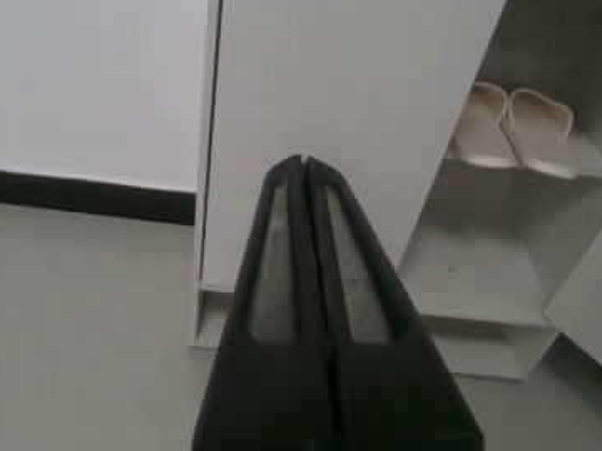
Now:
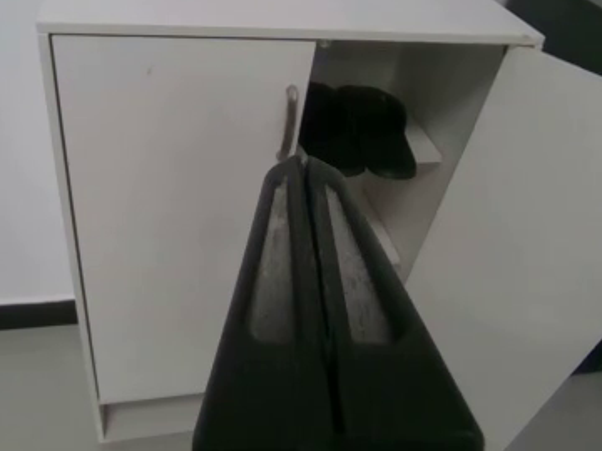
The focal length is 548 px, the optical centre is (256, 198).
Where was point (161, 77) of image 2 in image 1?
out of view
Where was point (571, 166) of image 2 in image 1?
out of view
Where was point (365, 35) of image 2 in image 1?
out of view
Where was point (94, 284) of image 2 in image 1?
[235, 85]
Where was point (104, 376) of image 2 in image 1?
[217, 243]
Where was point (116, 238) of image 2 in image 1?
[277, 9]
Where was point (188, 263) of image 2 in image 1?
[358, 78]
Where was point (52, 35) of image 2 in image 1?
out of view
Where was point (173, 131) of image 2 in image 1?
out of view
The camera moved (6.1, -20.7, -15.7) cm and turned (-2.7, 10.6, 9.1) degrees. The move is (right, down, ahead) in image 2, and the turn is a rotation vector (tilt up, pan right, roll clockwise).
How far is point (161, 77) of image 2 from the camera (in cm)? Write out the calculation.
Same point in image 1: out of view, so can't triangulate
Estimated depth: about 47.1 cm
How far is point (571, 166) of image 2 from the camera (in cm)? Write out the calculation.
Same point in image 1: out of view, so can't triangulate
Estimated depth: about 55.9 cm
